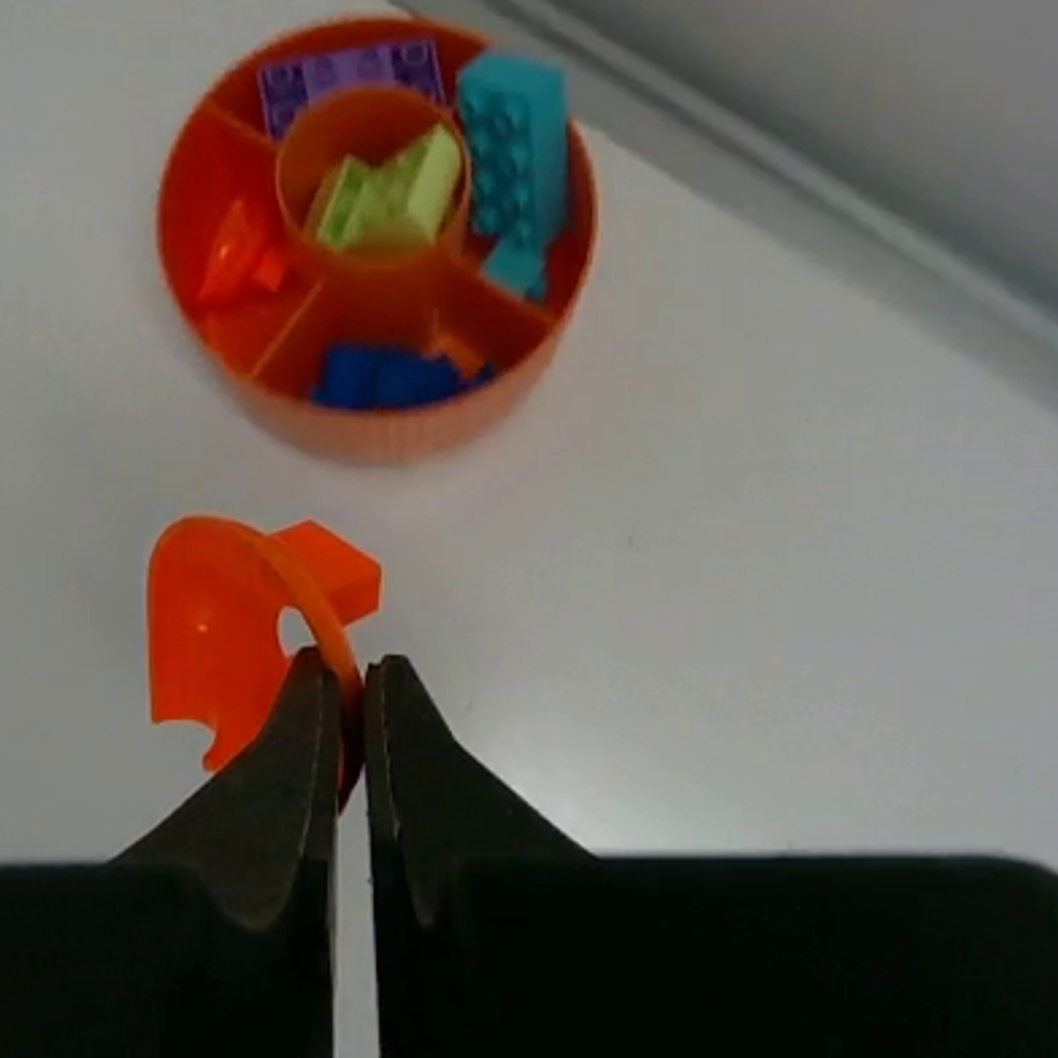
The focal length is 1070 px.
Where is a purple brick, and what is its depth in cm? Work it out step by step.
Position in the image: (290, 85)
Opposite edges: (264, 101), (437, 67)
Apparent size = sqrt((437 - 264)^2 + (101 - 67)^2) = 176 px
True size ≈ 6.2 cm
Depth = focal length * true size / apparent size = 1070 * 6.2 / 176 = 37.7 cm
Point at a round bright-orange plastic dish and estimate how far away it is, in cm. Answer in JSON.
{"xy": [428, 301], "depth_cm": 37.3}
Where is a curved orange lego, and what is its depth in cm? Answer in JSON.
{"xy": [225, 577], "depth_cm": 14.4}
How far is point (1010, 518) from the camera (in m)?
0.425
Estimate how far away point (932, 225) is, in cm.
46.8
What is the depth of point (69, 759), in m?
0.420
